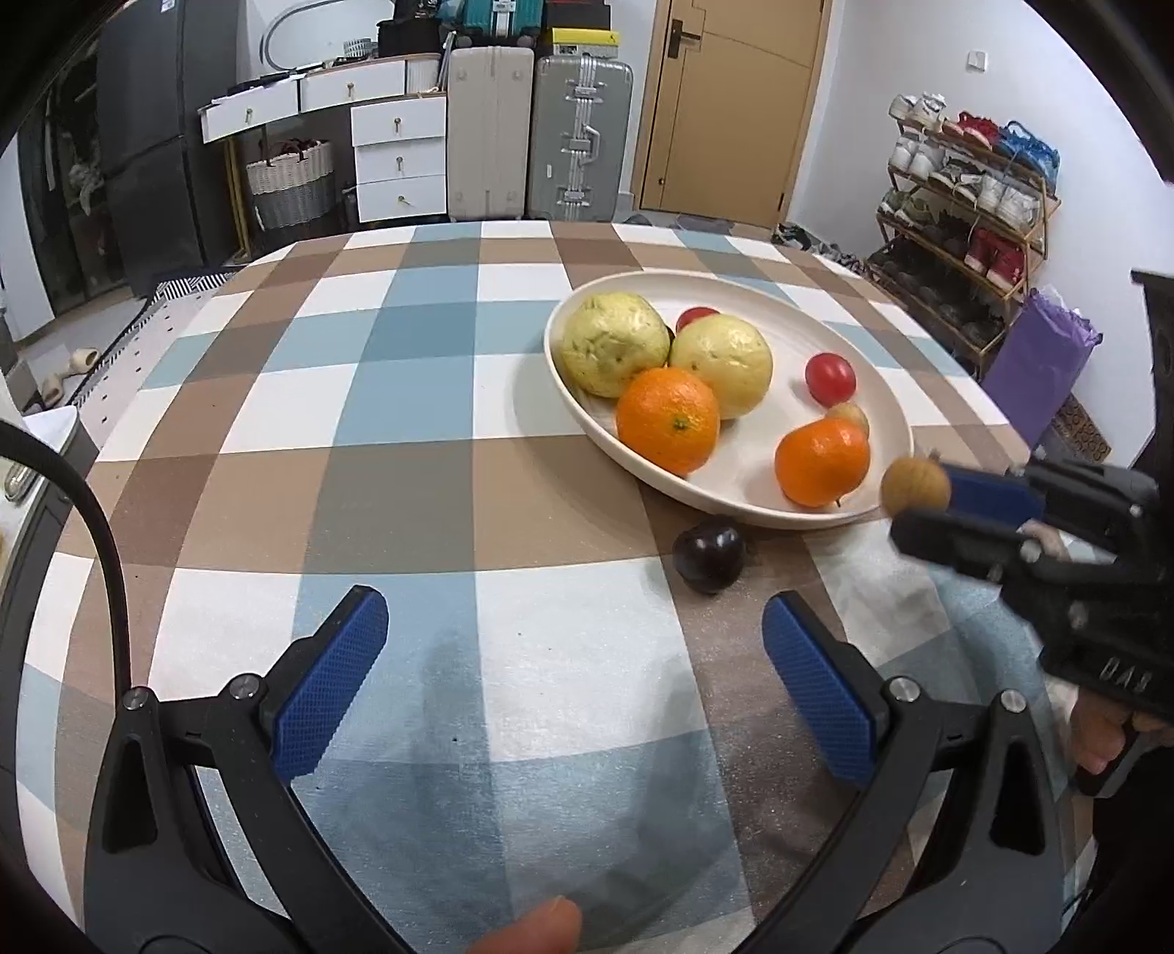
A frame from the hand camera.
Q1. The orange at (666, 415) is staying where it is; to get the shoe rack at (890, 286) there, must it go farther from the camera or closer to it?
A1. closer

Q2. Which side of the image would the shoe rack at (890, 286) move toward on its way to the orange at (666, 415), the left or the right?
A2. left

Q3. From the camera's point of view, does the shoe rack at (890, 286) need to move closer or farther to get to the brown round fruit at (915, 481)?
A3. closer

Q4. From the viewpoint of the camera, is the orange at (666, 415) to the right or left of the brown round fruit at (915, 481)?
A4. left

